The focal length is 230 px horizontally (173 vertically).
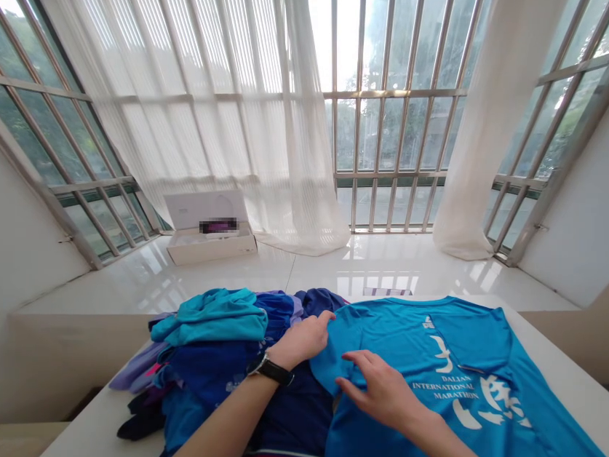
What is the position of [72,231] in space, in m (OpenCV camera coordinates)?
(-0.937, 0.017, 1.023)

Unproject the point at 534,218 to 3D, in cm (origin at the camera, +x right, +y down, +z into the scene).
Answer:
(83.8, -4.7, 73.7)

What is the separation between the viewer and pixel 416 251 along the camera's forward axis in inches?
50.40

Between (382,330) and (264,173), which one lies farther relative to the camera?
(264,173)

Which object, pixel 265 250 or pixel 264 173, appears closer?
pixel 264 173

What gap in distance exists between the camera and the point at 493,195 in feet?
2.931

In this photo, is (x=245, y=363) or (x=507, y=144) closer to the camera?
(x=245, y=363)

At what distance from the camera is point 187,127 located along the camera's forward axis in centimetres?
105.4

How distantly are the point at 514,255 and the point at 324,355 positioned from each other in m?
0.917

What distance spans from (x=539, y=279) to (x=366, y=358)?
2.682ft

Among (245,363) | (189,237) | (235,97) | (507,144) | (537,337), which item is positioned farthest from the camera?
(189,237)

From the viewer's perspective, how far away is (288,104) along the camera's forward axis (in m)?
0.916

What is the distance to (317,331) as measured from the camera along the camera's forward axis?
389mm

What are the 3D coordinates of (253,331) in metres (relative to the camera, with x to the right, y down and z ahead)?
(-0.089, 0.242, 0.406)

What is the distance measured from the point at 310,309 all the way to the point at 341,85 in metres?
1.087

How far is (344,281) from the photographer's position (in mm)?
1521

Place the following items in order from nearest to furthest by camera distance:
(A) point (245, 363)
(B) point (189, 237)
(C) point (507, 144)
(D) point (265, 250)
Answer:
(A) point (245, 363)
(C) point (507, 144)
(B) point (189, 237)
(D) point (265, 250)

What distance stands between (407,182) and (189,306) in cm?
110.8

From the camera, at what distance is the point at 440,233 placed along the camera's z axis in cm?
103.1

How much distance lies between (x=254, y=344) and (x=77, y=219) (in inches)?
43.62

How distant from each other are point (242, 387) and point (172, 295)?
1.668 m

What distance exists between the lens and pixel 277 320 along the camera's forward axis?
46.1 cm

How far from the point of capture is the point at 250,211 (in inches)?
49.73
